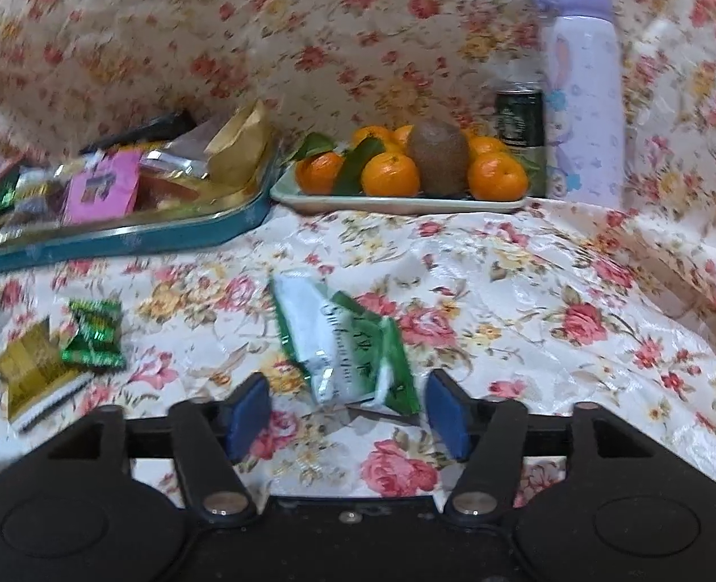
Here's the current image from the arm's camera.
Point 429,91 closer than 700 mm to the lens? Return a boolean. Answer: true
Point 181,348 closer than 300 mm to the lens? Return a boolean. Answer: true
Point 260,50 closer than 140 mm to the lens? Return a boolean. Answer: false
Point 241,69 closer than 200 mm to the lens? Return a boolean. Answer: false
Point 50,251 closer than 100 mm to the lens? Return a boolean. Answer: false
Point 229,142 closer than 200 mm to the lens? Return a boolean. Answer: false
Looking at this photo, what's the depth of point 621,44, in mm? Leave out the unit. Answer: 252
